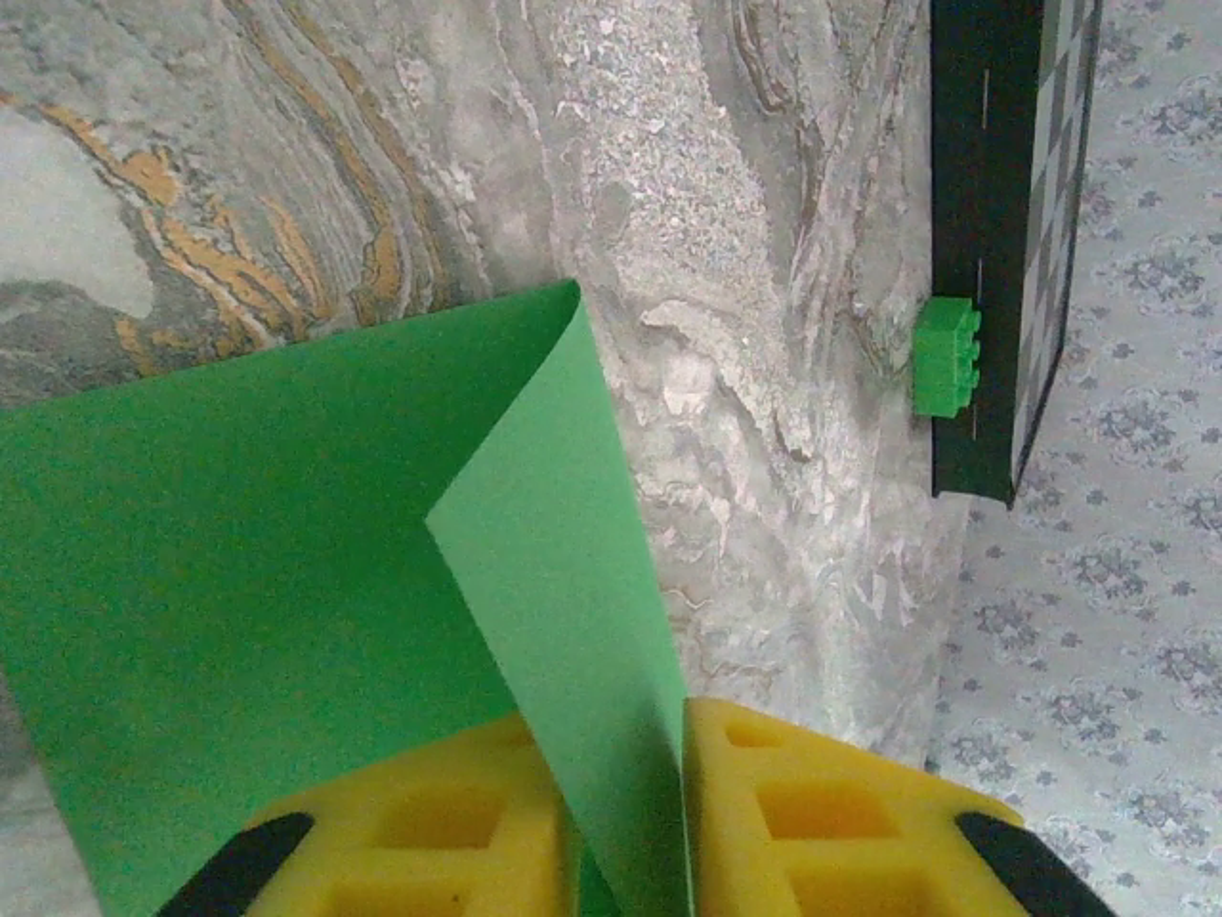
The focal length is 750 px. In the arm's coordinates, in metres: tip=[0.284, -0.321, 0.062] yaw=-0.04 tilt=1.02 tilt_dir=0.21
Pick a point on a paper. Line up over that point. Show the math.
Paper: at (556, 631)
Where the gripper would land: (457, 676)
Gap right in the picture ≈ -0.022 m (measured parallel to the ground, though from here the point appears right of the landing spot)
Gap up in the picture ≈ 0.025 m
Picture right, in the arm's axes = (cos(yaw), sin(yaw)) = (cos(-0.04), sin(-0.04)) = (0.999, -0.040)
Picture up, in the arm's axes = (-sin(yaw), cos(yaw)) = (0.040, 0.999)
Move = gap right × picture right + gap up × picture up = -0.022 × (0.999, -0.040) + 0.025 × (0.040, 0.999) = (-0.021, 0.026) m
Target = tip + move = (0.284, -0.321) + (-0.021, 0.026) = (0.263, -0.295) m
Length of the move = √((-0.021)² + 0.026²) = 0.033 m
Lined up before the move (within 0.02 m)? 0.033 ≥ 0.02, so no
